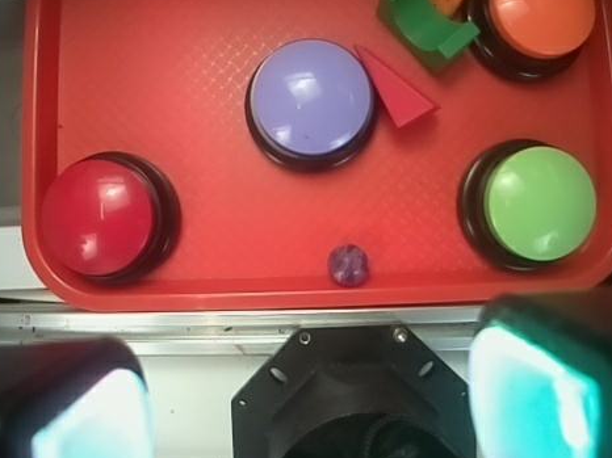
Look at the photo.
The dark green arch block at (423, 20) lies at roughly 28.1 cm from the camera.
Between the orange button at (541, 4) and the spot at (17, 297), the object deeper in the scene is the spot at (17, 297).
The estimated depth of the spot at (444, 64) from the camera is 27.7 cm.
